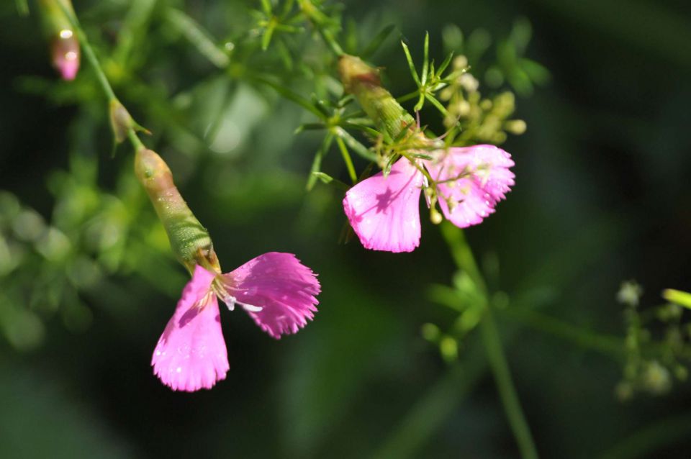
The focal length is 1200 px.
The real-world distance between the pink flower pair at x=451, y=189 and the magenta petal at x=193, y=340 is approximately 39 mm.
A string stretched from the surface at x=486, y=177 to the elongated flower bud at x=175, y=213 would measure 43 mm.
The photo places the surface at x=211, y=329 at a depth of 157 mm.
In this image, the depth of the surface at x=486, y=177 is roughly 152 mm.
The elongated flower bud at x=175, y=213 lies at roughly 164 mm from the camera.
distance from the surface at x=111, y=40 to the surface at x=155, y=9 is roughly 14 mm
